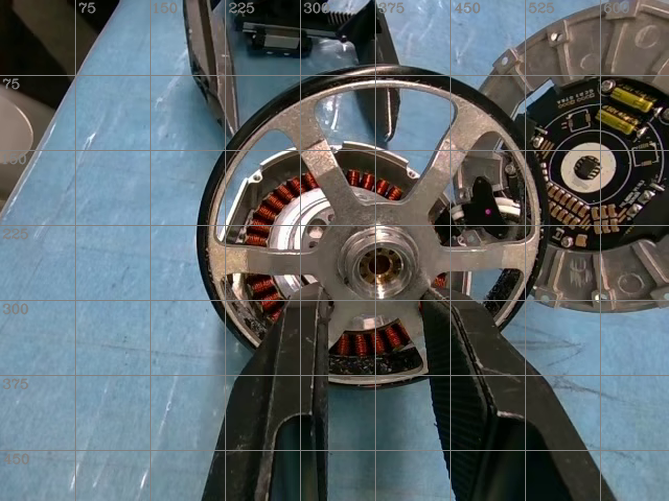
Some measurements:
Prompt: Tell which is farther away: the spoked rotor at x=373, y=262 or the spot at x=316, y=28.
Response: the spot at x=316, y=28

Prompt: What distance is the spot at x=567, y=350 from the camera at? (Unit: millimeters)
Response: about 184 mm

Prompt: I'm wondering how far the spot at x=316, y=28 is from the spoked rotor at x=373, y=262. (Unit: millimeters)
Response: about 181 mm

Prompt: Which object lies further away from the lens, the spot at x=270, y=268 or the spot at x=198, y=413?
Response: the spot at x=198, y=413

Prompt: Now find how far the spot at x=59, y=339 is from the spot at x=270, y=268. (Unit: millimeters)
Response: about 101 mm

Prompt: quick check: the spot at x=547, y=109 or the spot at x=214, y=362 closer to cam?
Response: the spot at x=547, y=109

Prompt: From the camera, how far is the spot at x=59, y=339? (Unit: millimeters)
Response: about 151 mm

